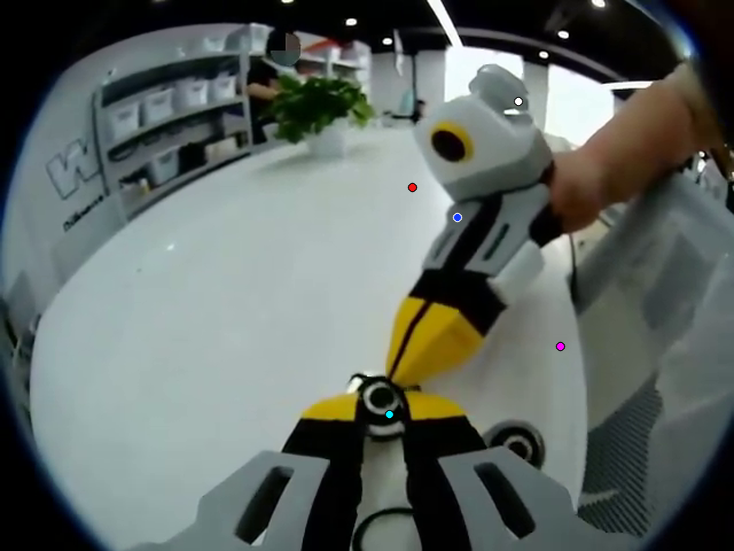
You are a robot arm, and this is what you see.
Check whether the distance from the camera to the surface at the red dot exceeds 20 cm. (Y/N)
Y
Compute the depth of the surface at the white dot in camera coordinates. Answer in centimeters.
9.3
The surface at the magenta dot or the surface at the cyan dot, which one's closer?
surface at the cyan dot
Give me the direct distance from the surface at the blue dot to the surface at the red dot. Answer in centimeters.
29.5
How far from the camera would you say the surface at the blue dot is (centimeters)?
16.4
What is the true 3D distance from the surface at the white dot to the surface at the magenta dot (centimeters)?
18.4
